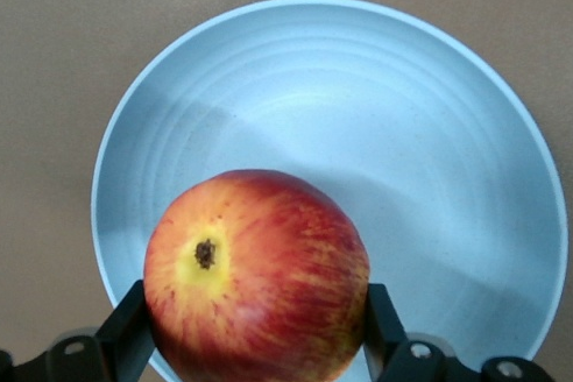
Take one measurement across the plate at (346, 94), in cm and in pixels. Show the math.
Real span ≈ 19.2 cm
Edge pixels: (107, 128), (565, 210)
Span in the image = √((565 − 107)² + (210 − 128)²) = 465 px
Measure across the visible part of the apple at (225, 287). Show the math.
Real span ≈ 6.5 cm
Edge pixels: (144, 287), (367, 287)
Span in the image = 367 − 144 = 223 px
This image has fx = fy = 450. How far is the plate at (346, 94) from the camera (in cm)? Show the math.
Distance = focal length × real span / span in the image = 450 × 19.2 / 465 = 18.6 cm
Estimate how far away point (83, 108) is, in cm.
22.9
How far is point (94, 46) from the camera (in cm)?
22.2
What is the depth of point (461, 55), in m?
0.170
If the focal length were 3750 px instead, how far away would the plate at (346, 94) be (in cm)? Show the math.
Distance = focal length × real span / span in the image = 3750 × 19.2 / 465 = 154.8 cm
